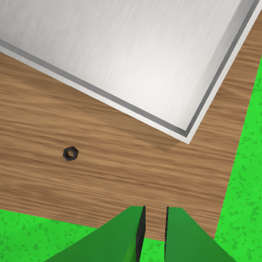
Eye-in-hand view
hey which is further back, the spot at pixel x=225, y=9 or the nut at x=67, y=155 -> nut at x=67, y=155
Who's farther from the camera here, the spot at pixel x=23, y=120 or the spot at pixel x=40, y=62? -> spot at pixel x=23, y=120
What is the true 3D distance from the spot at pixel x=63, y=148 to the nut at x=67, y=155? Give it in centimetres. A rough figure will do. Leave out the unit. -> 1
please estimate depth for the spot at pixel x=51, y=92
Give it in centimetres. A rough figure will do. Leave out the unit. -> 27
depth from camera for the spot at pixel x=155, y=137
Give it in centimetres. A rough figure will do. Leave out the unit. -> 26
depth of the spot at pixel x=63, y=148
Give it in centimetres. A rough figure will do. Leave out the unit. -> 28
